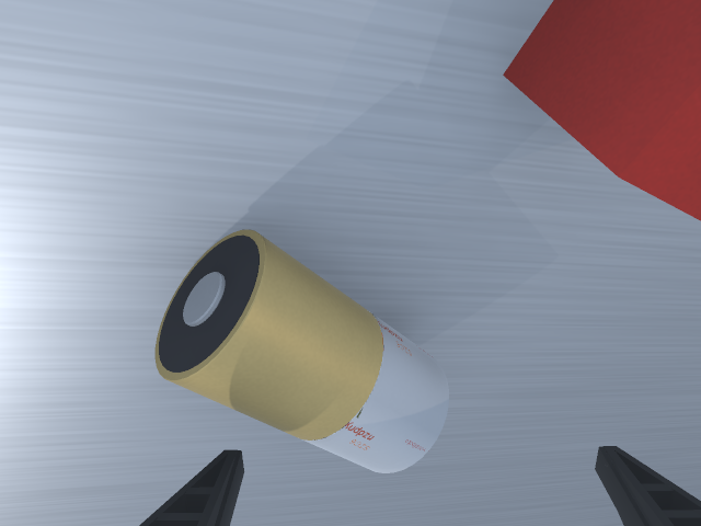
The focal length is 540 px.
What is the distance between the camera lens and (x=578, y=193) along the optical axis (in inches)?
5.08

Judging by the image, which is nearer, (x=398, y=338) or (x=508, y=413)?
(x=398, y=338)

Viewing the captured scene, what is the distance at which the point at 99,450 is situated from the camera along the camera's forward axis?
6.07 inches

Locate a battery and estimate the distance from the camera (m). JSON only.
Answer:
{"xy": [300, 356], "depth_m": 0.101}

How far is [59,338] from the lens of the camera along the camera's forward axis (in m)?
0.13

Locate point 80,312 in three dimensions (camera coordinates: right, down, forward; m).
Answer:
(-0.061, 0.011, 0.122)

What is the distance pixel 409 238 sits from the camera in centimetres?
12.7

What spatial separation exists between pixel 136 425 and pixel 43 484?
3.7 cm

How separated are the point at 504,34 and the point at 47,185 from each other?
0.296 feet

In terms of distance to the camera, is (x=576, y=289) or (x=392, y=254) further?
(x=576, y=289)

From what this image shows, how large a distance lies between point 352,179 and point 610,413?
0.15 meters

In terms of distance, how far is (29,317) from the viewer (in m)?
0.12

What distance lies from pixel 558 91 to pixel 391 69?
3.0 cm

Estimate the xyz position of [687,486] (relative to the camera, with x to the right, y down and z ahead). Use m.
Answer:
(0.158, 0.105, 0.255)

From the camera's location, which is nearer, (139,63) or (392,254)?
(139,63)

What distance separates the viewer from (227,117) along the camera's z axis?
0.330 feet

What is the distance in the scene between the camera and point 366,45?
9.7 cm

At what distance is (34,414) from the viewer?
0.14 metres
